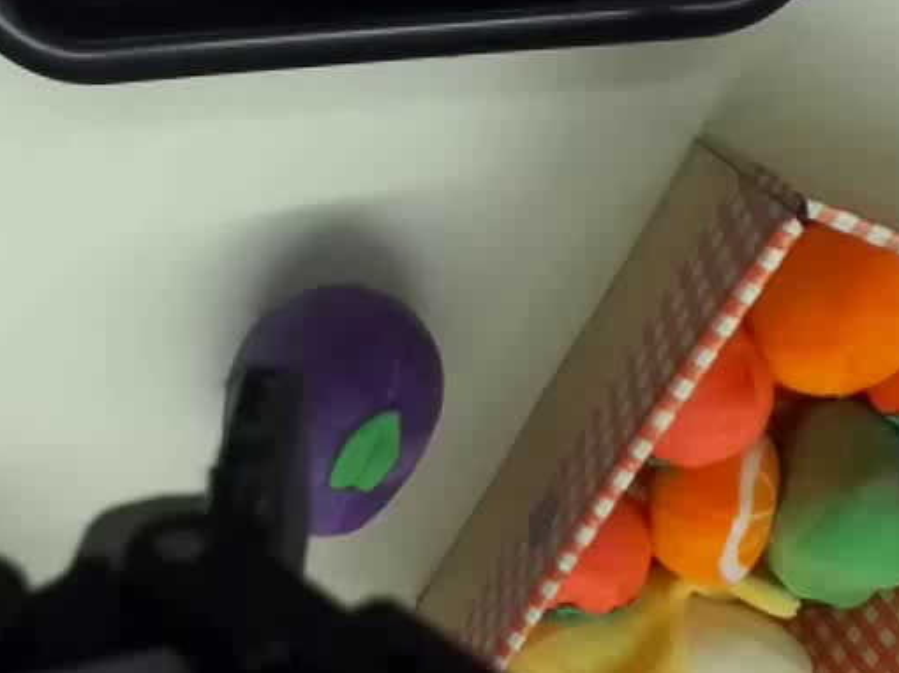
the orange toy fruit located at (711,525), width 1.7 in
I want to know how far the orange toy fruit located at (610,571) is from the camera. 17.2 in
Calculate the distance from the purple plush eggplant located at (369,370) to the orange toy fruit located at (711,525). 5.8 in
